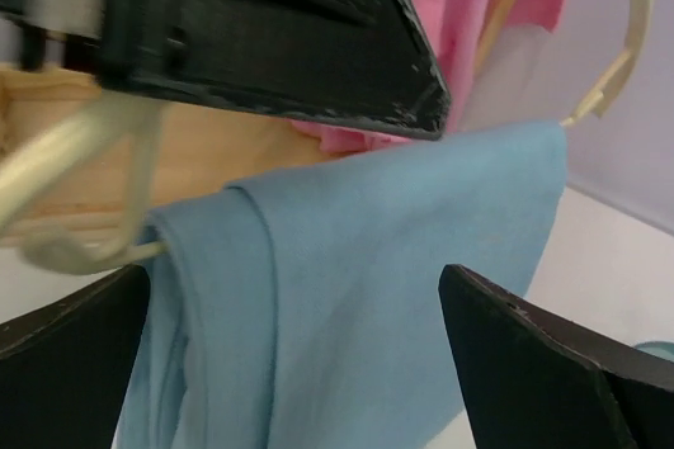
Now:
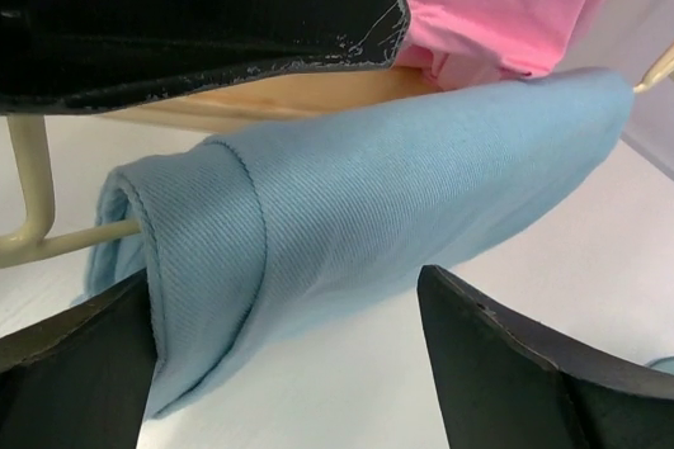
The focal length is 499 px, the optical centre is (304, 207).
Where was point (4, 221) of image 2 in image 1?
hidden
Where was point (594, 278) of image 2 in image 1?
[557, 297]
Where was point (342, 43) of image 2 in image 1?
moved
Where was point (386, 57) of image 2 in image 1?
moved
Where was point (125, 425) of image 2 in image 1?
on the gripper
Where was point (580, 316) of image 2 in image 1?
hidden
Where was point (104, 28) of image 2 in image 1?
moved
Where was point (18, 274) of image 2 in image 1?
hidden
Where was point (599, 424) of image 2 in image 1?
on the gripper
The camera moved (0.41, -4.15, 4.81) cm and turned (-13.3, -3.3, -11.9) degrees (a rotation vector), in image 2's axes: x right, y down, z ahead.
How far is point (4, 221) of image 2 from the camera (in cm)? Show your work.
Same point in image 1: hidden, so can't triangulate
Estimated depth: about 41.8 cm
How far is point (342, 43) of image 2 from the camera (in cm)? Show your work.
Same point in image 1: it moved, so can't triangulate
Estimated depth: about 9.3 cm
